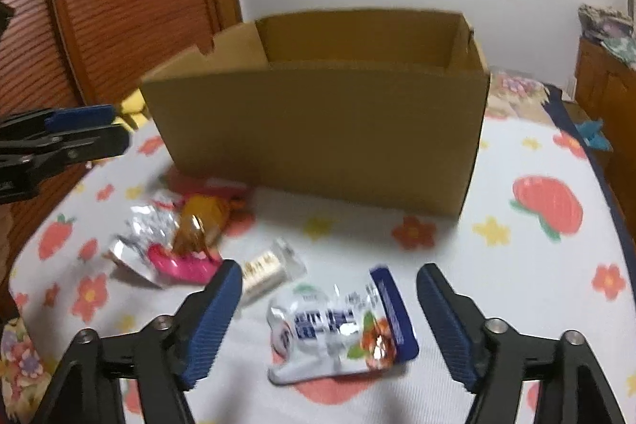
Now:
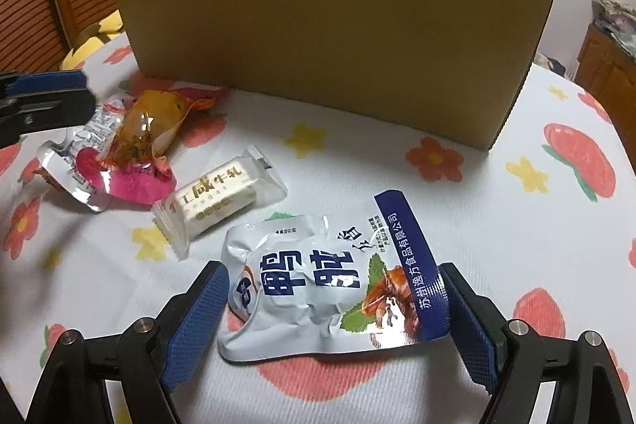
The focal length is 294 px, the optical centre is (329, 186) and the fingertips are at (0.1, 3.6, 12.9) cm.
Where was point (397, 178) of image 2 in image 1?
[384, 251]
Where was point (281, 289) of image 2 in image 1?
[308, 335]
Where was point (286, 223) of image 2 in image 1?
[309, 292]
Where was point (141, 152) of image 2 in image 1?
[197, 246]
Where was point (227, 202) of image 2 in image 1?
[266, 280]
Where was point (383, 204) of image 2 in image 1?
[374, 275]
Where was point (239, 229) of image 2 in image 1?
[278, 298]
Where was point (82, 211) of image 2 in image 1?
[149, 287]
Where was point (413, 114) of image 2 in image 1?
[395, 199]
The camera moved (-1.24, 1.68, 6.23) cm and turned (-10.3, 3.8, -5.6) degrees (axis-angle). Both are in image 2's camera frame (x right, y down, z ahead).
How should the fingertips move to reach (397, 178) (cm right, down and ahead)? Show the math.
In image 1: (384, 251)
Lens distortion: small
With the camera's turn undone = (384, 251) rotated by (10.3, -3.8, 5.6) degrees = (359, 201)
Parallax in x = 359 − 397 = -38 px
Pixels from centre = 359 − 329 = 30 px
Depth = (focal length × move right − pixels from centre × move ahead) / parallax = (294 × (-1.24) − 30 × 6.23) / (-38) = (-364.56 − 186.9) / (-38) = -551.46 / (-38) = 14.5 cm
Right of the camera = (x − centre x) × depth / focal length = (397 − 329) × 14.5 / 294 = 3.4 cm
Down from the camera = (y − centre y) × depth / focal length = (178 − 186) × 14.5 / 294 = -0.4 cm
From the fingertips = (right, down, depth) − fingertips = (3.4, -0.4, 14.5) − (0.1, 3.6, 12.9) = (3.3, -4.0, 1.6) cm
Would closing now pinch that exact spot? no
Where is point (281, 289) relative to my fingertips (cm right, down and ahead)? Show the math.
In image 1: (308, 335)
Lens distortion: too large to triangulate
Estimated depth ≈ 9.7 cm
Right of the camera ≈ -1.7 cm
Down from the camera ≈ 3.6 cm
From the fingertips = (right, down, depth) − fingertips = (-1.7, 3.6, 9.7) − (0.1, 3.6, 12.9) = (-1.8, 0.0, -3.2) cm
Would closing now pinch that exact spot? maybe
